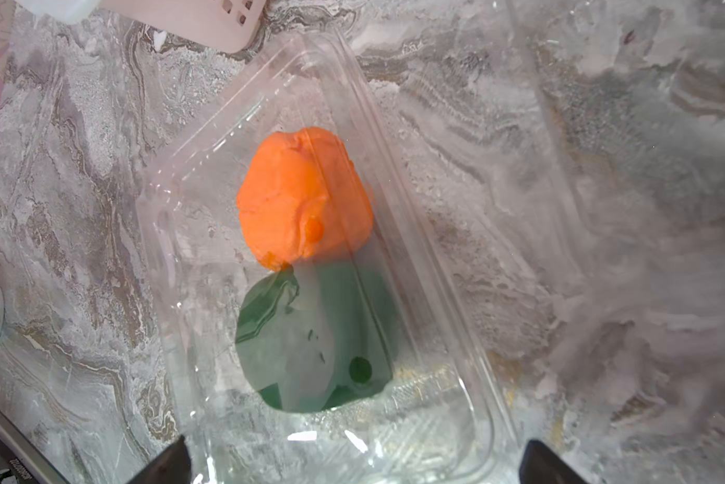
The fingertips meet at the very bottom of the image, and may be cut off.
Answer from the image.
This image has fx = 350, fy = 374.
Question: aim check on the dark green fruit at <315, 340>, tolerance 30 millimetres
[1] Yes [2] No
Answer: 1

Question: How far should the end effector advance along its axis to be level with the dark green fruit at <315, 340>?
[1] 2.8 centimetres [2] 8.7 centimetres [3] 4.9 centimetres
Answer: 3

